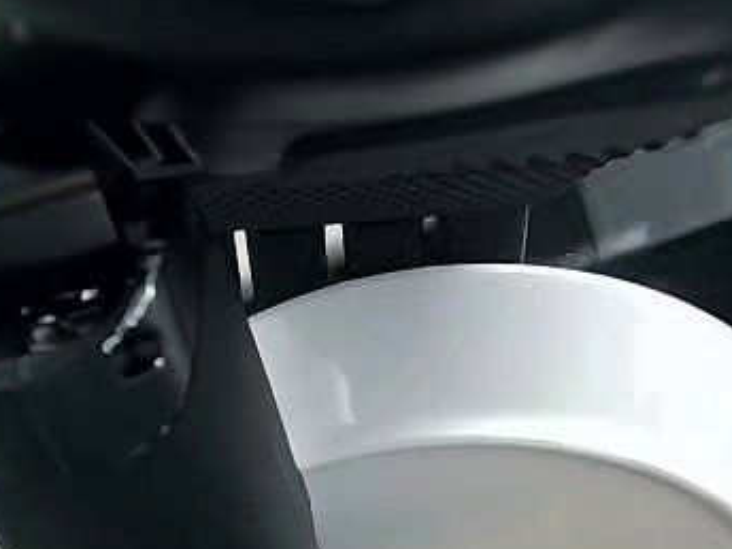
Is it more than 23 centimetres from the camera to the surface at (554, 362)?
no

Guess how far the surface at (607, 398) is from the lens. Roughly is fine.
11 centimetres

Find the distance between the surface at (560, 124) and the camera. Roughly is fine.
6 centimetres

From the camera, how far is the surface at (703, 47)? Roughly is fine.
5 centimetres

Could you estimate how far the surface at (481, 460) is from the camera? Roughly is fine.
11 centimetres

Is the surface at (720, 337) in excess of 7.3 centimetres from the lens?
yes

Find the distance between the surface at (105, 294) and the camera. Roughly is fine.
6 centimetres

